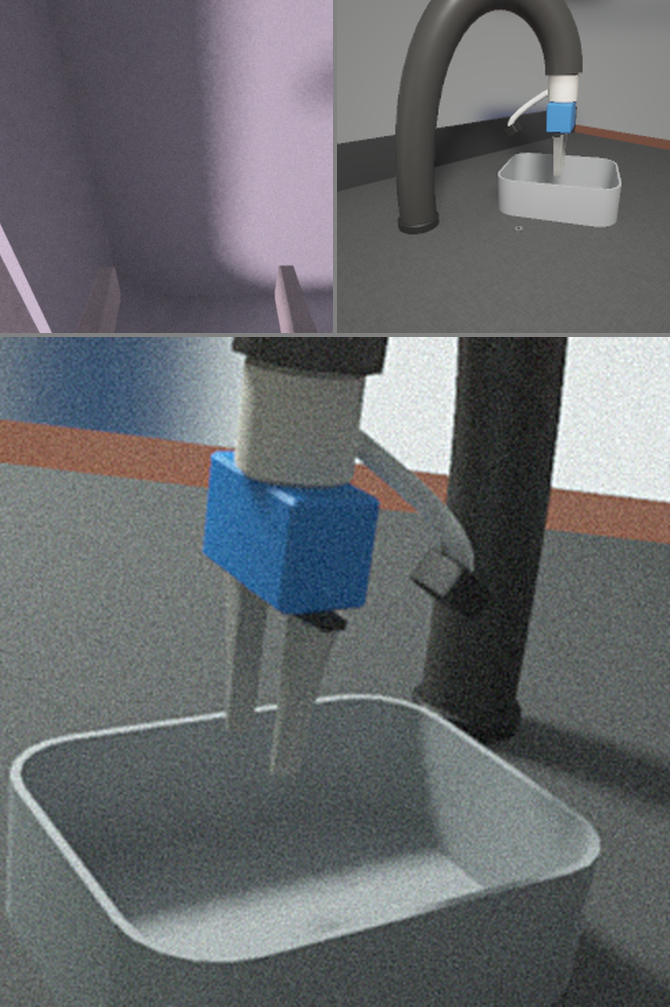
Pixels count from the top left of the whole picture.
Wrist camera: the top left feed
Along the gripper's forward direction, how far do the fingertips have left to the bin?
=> approximately 9.2 cm
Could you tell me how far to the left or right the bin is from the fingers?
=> right by 0.4 cm
